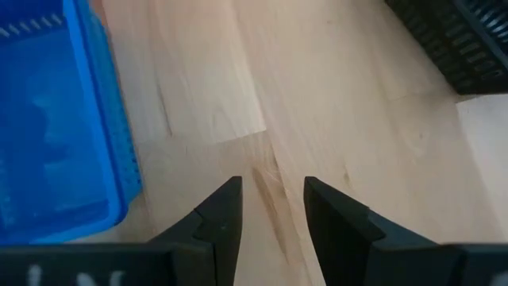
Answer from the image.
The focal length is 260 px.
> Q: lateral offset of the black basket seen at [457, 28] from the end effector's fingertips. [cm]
Right 11.2 cm
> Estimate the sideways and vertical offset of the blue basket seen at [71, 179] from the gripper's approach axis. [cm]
Left 13.9 cm, then down 3.1 cm
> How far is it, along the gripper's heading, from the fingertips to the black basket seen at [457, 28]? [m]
~0.072 m
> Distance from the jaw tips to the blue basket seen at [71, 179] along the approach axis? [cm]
~6.3 cm
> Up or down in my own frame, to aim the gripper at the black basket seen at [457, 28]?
Up
